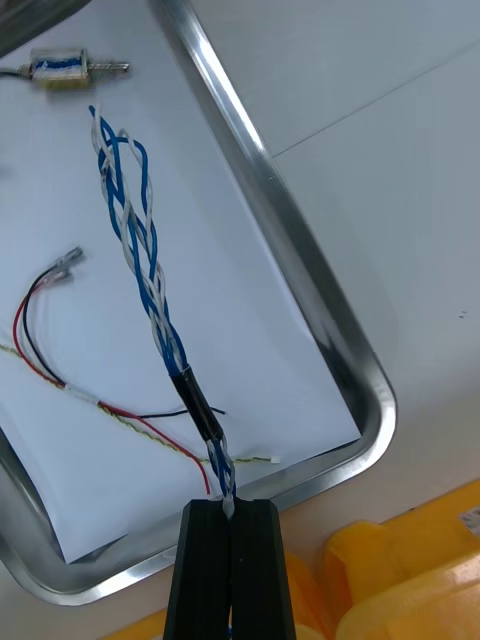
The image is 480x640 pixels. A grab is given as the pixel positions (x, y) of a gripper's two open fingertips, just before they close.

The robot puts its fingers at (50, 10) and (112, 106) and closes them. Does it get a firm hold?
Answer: No

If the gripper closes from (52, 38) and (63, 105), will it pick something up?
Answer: Yes

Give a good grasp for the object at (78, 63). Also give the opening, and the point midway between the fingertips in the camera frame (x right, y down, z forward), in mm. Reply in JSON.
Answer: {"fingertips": [[55, 35], [70, 106]], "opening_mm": 40, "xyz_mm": [-98, -145, 228]}

